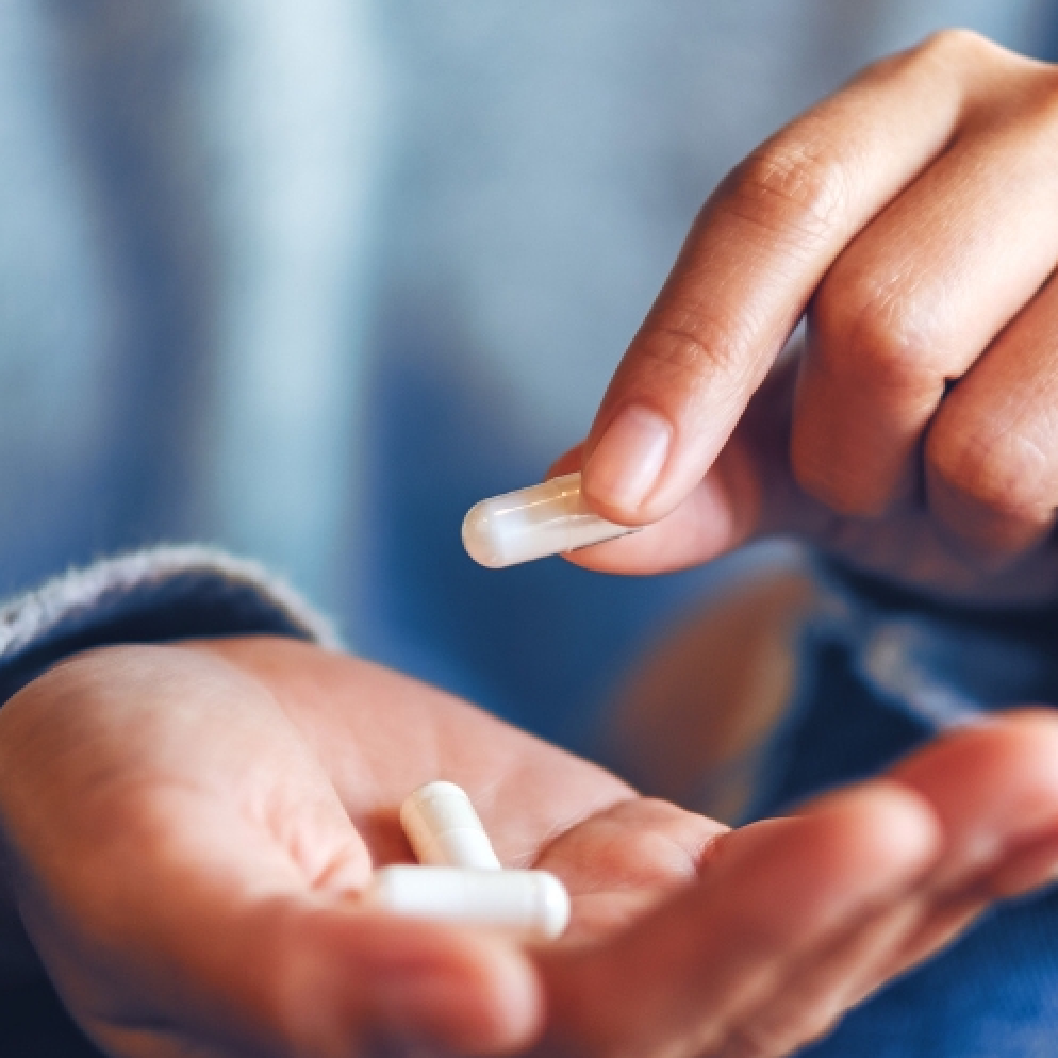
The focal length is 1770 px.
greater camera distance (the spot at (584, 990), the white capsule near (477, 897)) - the white capsule near (477, 897)
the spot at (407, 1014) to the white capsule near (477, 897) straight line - 3.6 centimetres
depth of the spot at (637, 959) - 15.3 centimetres
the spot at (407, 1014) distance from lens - 15.0 centimetres
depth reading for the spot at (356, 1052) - 15.4 centimetres
